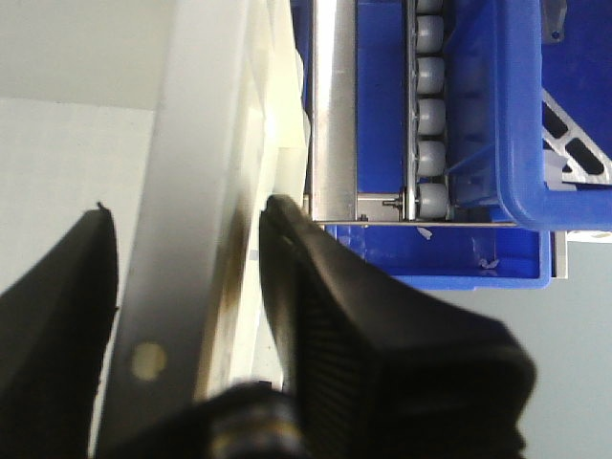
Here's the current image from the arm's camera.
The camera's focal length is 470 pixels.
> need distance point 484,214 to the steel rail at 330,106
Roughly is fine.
Approximately 0.14 m.
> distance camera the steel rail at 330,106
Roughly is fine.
0.36 m.
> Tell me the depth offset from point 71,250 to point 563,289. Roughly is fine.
by 0.94 m
